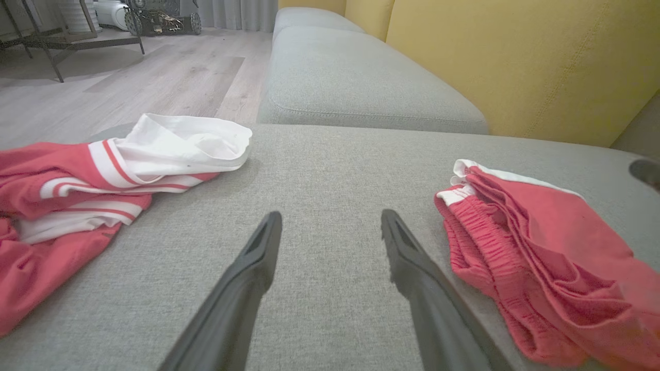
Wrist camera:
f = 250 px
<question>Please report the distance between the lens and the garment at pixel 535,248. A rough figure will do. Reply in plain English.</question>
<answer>The garment at pixel 535,248 has a depth from the camera of 14cm.</answer>
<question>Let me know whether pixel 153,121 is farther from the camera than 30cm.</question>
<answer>no</answer>
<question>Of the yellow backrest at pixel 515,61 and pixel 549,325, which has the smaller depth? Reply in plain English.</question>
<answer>The nearer to the camera, of the yellow backrest at pixel 515,61 and pixel 549,325, is pixel 549,325.</answer>
